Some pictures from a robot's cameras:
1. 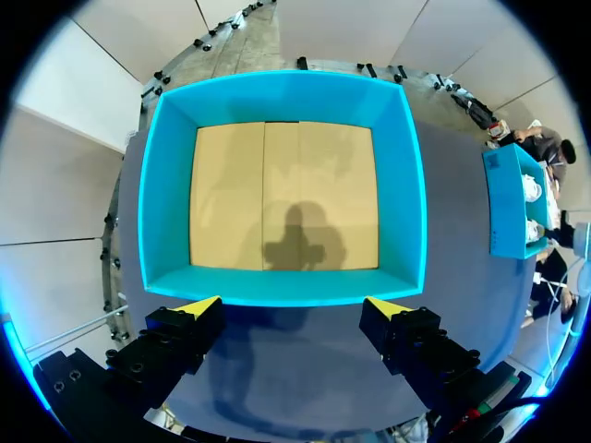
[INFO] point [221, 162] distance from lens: 33.7 centimetres
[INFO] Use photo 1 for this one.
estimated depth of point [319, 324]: 34.3 centimetres
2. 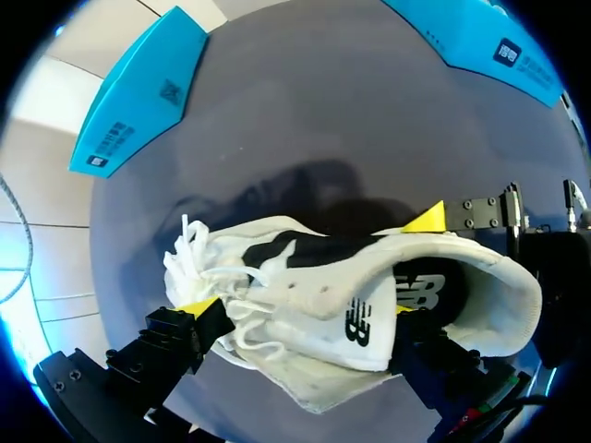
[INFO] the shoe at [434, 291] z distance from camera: 11.0 centimetres
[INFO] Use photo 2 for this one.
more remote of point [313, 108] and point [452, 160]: Point [313, 108]
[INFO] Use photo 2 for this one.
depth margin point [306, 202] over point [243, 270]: 7.4 centimetres
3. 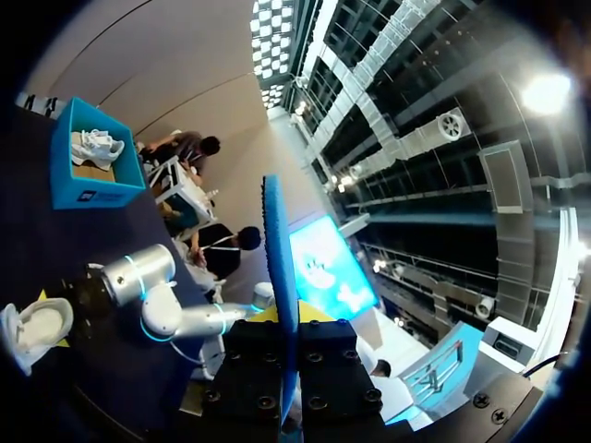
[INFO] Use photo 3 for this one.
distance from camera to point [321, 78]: 481.5 centimetres
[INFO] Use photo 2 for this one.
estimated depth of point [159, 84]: 18.0 centimetres
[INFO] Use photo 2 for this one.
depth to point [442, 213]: 10.0 centimetres
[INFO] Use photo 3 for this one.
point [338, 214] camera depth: 807.8 centimetres
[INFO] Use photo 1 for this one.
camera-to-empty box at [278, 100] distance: 27.0 centimetres
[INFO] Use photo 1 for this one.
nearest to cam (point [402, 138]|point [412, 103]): Point [402, 138]
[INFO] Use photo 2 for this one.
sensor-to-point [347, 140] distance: 17.1 centimetres
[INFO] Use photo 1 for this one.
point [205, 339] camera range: 7.6 centimetres
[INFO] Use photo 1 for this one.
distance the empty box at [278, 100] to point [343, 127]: 14.1 centimetres
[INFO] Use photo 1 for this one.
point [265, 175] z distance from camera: 33.8 centimetres
